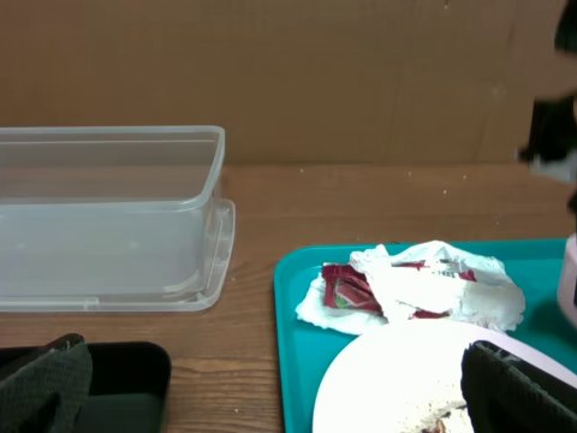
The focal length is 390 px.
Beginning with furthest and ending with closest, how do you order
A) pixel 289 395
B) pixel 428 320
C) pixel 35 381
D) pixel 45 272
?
pixel 45 272 → pixel 428 320 → pixel 289 395 → pixel 35 381

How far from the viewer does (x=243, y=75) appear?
54.8 cm

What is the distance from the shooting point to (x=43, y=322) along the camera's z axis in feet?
1.050

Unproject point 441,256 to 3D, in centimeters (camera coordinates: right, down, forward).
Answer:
(13.9, 3.7, 35.7)

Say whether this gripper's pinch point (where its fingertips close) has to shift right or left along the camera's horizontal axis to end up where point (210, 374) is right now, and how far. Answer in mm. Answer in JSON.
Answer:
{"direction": "left", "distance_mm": 53}

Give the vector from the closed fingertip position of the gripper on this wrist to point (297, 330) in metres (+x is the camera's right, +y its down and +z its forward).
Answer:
(0.010, 0.057, 0.220)

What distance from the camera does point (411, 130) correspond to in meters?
0.597

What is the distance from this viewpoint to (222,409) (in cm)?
25.9

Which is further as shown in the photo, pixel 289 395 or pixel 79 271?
pixel 79 271

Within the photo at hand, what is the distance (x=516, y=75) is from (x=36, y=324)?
65.7cm

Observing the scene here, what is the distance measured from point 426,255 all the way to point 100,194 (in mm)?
382

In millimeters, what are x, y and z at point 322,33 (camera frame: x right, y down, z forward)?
(46, -245, 522)

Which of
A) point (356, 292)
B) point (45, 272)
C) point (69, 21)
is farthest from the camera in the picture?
point (69, 21)

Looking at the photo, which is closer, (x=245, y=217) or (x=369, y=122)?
(x=245, y=217)

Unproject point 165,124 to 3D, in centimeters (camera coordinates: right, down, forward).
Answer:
(-18.6, -13.8, 58.3)

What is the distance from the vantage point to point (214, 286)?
357 millimetres

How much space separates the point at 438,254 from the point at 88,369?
1.062ft

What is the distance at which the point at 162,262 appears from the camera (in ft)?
1.143

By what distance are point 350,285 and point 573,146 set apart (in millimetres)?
176

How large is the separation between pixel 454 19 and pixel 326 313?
438mm

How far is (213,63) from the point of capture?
539mm

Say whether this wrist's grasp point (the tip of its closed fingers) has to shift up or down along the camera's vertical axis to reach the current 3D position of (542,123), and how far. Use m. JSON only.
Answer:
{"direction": "up", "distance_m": 0.094}

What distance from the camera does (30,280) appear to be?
34.1cm

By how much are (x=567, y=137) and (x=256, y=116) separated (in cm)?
41.4

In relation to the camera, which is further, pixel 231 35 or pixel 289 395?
pixel 231 35

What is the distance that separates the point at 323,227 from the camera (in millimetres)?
459

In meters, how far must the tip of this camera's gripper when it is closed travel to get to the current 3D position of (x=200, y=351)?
0.225
